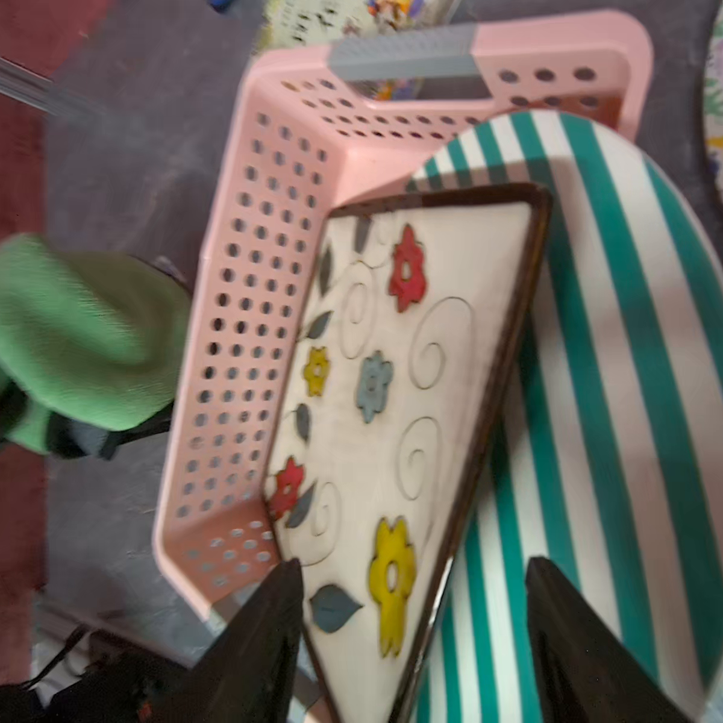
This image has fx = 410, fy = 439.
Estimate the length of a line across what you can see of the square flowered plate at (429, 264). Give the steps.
Actual span ≈ 15.2 cm
Opposite edges: (319, 669), (445, 192)
Apparent span = sqrt((445 - 319)^2 + (669 - 192)^2) = 493 px
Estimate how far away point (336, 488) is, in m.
0.228
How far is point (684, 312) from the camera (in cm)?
9.7
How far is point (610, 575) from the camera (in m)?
0.105
